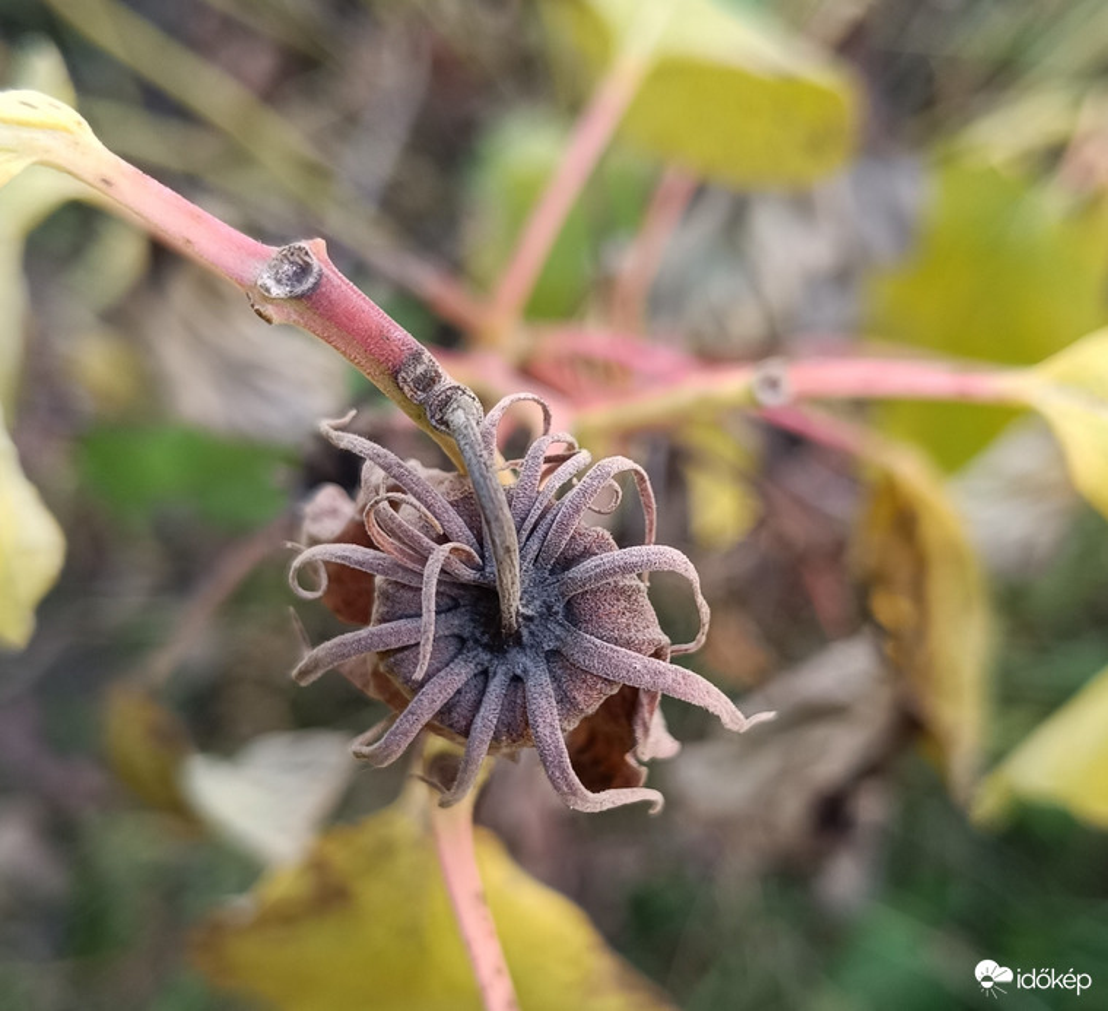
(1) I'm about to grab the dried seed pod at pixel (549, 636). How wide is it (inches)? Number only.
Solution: 1.8
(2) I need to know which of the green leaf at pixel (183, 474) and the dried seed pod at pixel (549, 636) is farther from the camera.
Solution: green leaf
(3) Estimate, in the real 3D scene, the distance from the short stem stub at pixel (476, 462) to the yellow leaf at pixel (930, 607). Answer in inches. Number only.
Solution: 3.9
